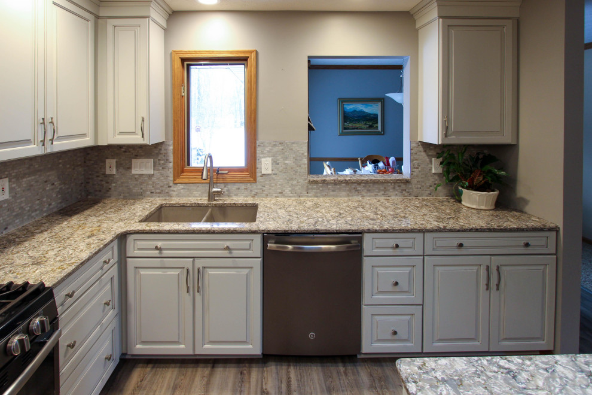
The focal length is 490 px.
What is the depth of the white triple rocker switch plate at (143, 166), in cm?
329.7
